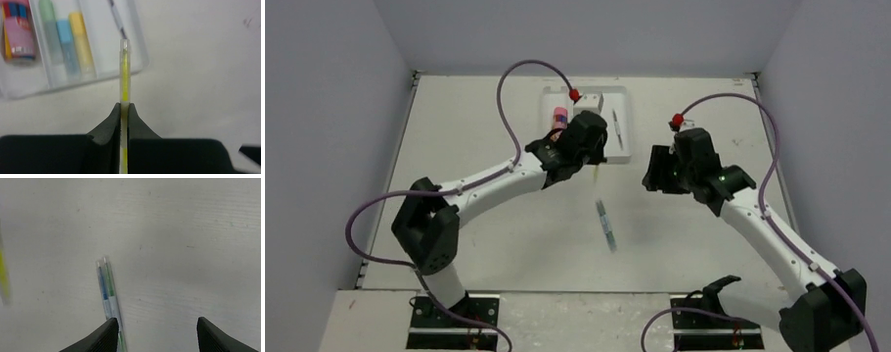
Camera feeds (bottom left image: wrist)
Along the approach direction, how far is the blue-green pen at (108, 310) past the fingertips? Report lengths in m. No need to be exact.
0.10 meters forward.
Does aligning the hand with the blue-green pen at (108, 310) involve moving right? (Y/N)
N
